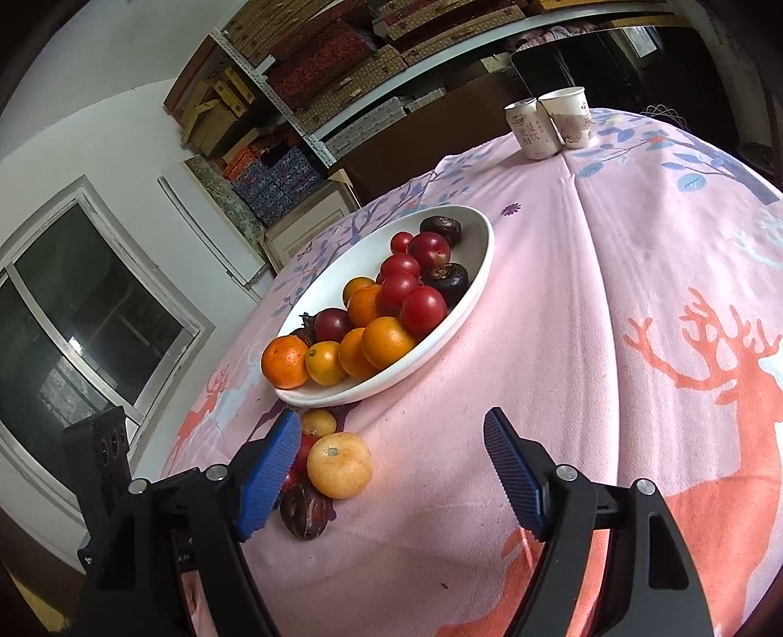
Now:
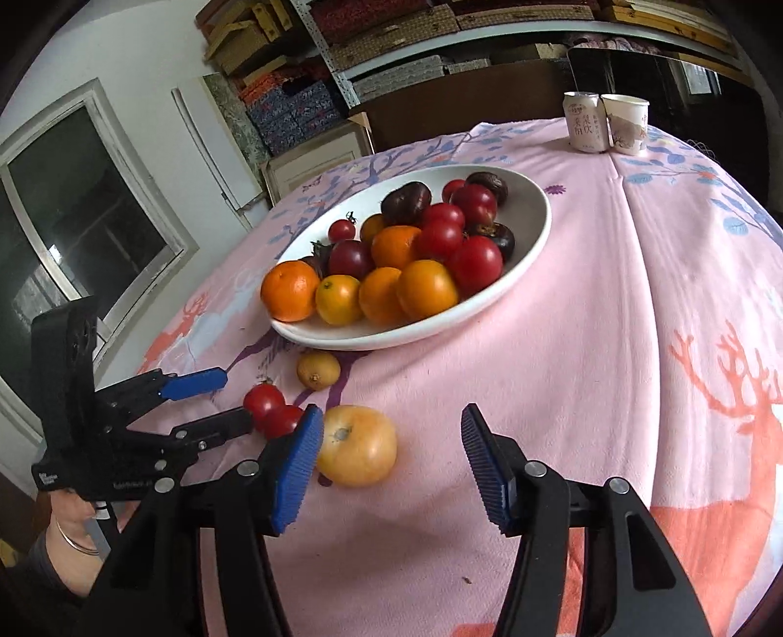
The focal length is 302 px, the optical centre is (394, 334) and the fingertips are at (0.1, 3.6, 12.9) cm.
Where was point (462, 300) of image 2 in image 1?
[417, 343]
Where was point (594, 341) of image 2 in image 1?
[547, 351]
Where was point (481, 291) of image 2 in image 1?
[431, 332]
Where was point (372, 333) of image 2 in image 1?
[352, 387]
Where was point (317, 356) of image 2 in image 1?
[314, 415]
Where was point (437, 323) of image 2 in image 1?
[403, 366]
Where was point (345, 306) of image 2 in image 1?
[330, 368]
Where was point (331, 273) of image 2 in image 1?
[317, 340]
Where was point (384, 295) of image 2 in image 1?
[355, 353]
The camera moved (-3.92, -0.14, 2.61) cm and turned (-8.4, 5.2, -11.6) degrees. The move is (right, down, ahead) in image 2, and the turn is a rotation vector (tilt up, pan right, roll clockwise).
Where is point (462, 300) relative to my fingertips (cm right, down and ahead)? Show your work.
In image 1: (417, 343)
Lens distortion: small
Without the rotation = (417, 343) rotated by (8.4, -5.2, 11.6) degrees = (392, 301)
Shift in x = 392 - 462 = -70 px
Pixels from centre = 392 - 394 = -2 px
Depth = (focal length * move right - pixels from centre * move ahead) / shift = (302 * (-3.92) - (-2) * 2.61) / (-70) = (-1183.84 - (-5.22)) / (-70) = -1178.62 / (-70) = 16.8 cm
Right of the camera = (x - centre x) * depth / focal length = (462 - 394) * 16.8 / 302 = 3.8 cm
Down from the camera = (y - centre y) * depth / focal length = (300 - 334) * 16.8 / 302 = -1.9 cm
Offset = (right, down, depth) - fingertips = (3.8, -1.9, 16.8) - (0.1, 3.6, 12.9) = (3.7, -5.5, 3.9) cm
Is that point where the fingertips would close? no
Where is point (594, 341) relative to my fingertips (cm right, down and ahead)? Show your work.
In image 1: (547, 351)
Lens distortion: too large to triangulate
Depth by eye ~ 14.2 cm
Right of the camera ~ 11.2 cm
Down from the camera ~ 0.4 cm
Offset = (right, down, depth) - fingertips = (11.2, 0.4, 14.2) - (0.1, 3.6, 12.9) = (11.1, -3.2, 1.3) cm
Is that point where the fingertips would close? no
